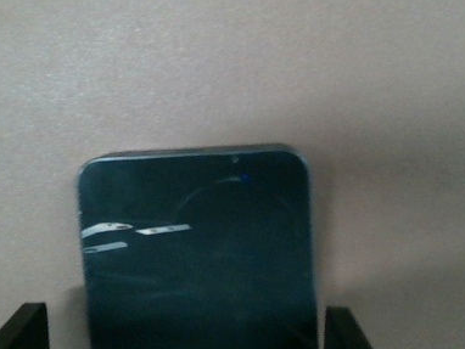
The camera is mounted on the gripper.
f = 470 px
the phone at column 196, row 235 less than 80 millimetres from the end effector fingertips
Yep.
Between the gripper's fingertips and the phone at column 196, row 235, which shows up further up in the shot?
The phone at column 196, row 235.
